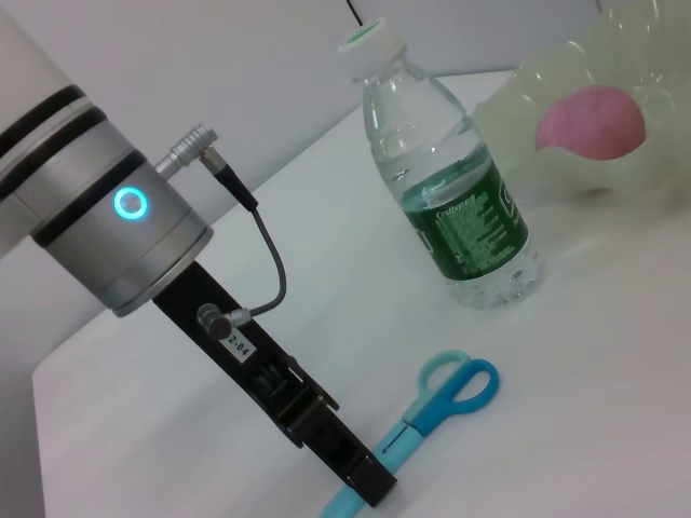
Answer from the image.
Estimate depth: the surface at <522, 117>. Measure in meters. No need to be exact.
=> About 0.52 meters.
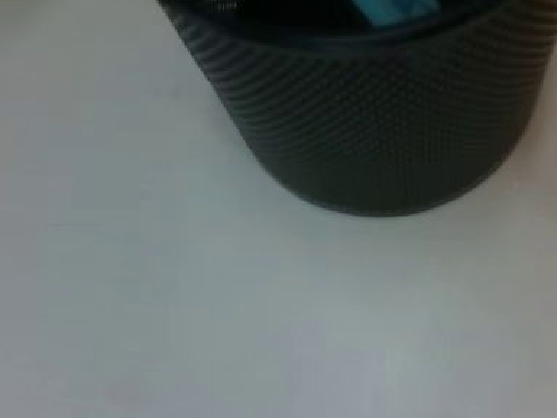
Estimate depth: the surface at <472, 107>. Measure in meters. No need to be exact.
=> About 0.16 meters.
